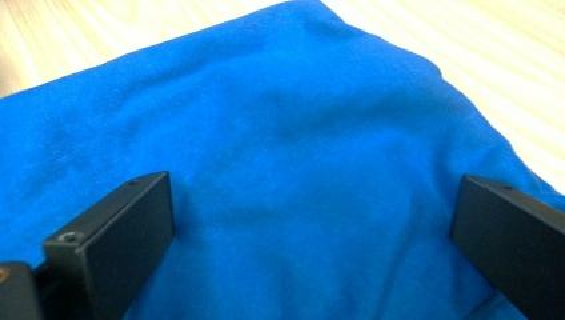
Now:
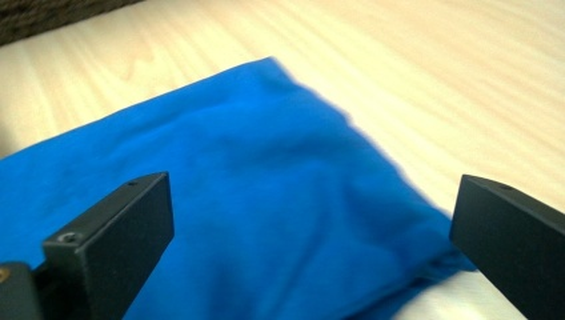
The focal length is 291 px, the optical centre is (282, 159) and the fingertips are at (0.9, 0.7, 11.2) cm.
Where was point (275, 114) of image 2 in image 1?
[332, 63]
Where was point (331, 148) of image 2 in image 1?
[410, 110]
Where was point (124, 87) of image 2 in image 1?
[125, 29]
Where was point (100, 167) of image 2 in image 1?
[102, 127]
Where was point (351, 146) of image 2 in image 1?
[441, 108]
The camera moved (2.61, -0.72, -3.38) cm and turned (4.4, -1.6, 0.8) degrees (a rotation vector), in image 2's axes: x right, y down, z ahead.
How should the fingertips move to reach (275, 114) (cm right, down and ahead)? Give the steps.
In image 1: (332, 63)
Lens distortion: small
With the camera's turn undone = (332, 63) rotated by (-4.4, 1.6, -0.8) degrees = (338, 86)
Parallax in x = 338 − 275 = 63 px
Pixels from centre = 338 − 282 = 56 px
Depth = (focal length × move right − pixels from centre × move ahead) / parallax = (291 × 2.61 − 56 × (-3.38)) / 63 = (759.51 − (-189.28)) / 63 = 948.79 / 63 = 15.1 cm
Right of the camera = (x − centre x) × depth / focal length = (275 − 282) × 15.1 / 291 = -0.4 cm
Down from the camera = (y − centre y) × depth / focal length = (114 − 159) × 15.1 / 291 = -2.3 cm
From the fingertips = (right, down, depth) − fingertips = (-0.4, -2.3, 15.1) − (0.9, 0.7, 11.2) = (-1.3, -3.0, 3.9) cm
Between the fingers? no
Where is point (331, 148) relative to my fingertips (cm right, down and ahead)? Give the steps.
In image 1: (410, 110)
Lens distortion: small
With the camera's turn undone = (410, 110) rotated by (-4.4, 1.6, -0.8) degrees = (418, 130)
Parallax in x = 418 − 331 = 87 px
Pixels from centre = 418 − 282 = 136 px
Depth = (focal length × move right − pixels from centre × move ahead) / parallax = (291 × 2.61 − 136 × (-3.38)) / 87 = (759.51 − (-459.68)) / 87 = 1219.19 / 87 = 14.0 cm
Right of the camera = (x − centre x) × depth / focal length = (331 − 282) × 14.0 / 291 = 2.4 cm
Down from the camera = (y − centre y) × depth / focal length = (148 − 159) × 14.0 / 291 = -0.5 cm
From the fingertips = (right, down, depth) − fingertips = (2.4, -0.5, 14.0) − (0.9, 0.7, 11.2) = (1.5, -1.2, 2.8) cm
Between the fingers? no
